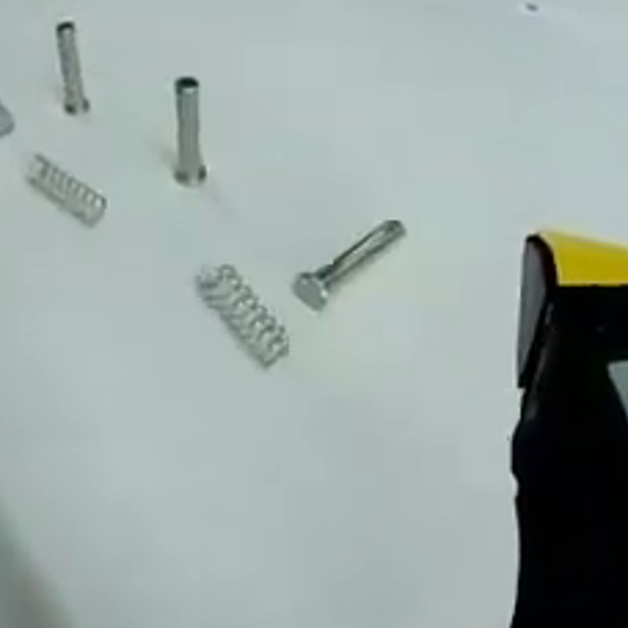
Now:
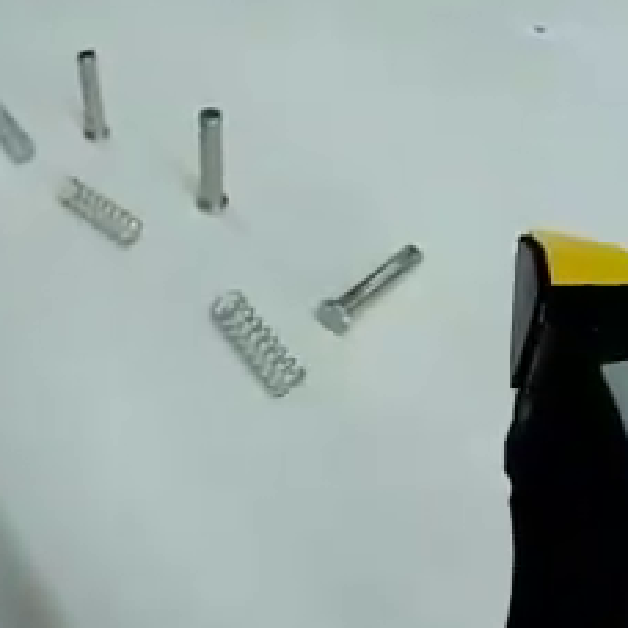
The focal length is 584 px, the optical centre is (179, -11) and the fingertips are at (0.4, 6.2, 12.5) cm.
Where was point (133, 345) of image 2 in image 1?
[111, 318]
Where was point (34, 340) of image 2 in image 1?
[11, 314]
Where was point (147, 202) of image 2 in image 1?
[126, 175]
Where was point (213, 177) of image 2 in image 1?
[190, 149]
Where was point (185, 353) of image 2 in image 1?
[171, 324]
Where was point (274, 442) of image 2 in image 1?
[260, 417]
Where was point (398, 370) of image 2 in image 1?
[381, 344]
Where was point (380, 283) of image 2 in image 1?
[360, 256]
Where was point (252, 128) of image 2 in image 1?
[231, 107]
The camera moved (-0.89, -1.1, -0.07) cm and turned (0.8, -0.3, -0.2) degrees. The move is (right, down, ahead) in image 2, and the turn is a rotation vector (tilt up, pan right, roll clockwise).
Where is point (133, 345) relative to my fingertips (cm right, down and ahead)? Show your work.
Match in image 1: (111, 318)
Lens distortion: too large to triangulate
Estimated depth: about 21.1 cm
Right of the camera: about -1.9 cm
Down from the camera: about 15.0 cm
From the fingertips = (right, down, depth) - fingertips = (-1.9, 15.0, 21.1) - (0.4, 6.2, 12.5) = (-2.3, 8.8, 8.6) cm
Is that point where the fingertips would close? no
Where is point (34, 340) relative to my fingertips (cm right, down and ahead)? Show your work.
Match in image 1: (11, 314)
Lens distortion: too large to triangulate
Estimated depth: about 21.2 cm
Right of the camera: about -6.2 cm
Down from the camera: about 15.1 cm
From the fingertips = (right, down, depth) - fingertips = (-6.2, 15.1, 21.2) - (0.4, 6.2, 12.5) = (-6.6, 8.9, 8.7) cm
Is that point where the fingertips would close? no
